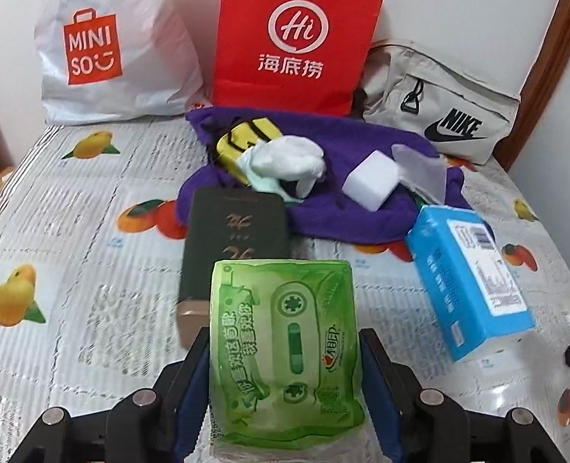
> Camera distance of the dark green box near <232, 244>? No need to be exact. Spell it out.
nine inches
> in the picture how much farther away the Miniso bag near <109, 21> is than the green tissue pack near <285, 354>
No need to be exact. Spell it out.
seven inches
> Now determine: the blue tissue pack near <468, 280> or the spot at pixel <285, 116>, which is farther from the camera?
the spot at pixel <285, 116>
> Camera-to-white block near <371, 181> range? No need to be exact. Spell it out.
fourteen inches
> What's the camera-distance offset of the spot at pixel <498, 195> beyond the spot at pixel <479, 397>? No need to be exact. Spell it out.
eleven inches
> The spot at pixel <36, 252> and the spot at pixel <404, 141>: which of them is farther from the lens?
the spot at pixel <404, 141>
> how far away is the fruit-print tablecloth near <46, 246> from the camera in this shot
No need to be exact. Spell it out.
ten inches
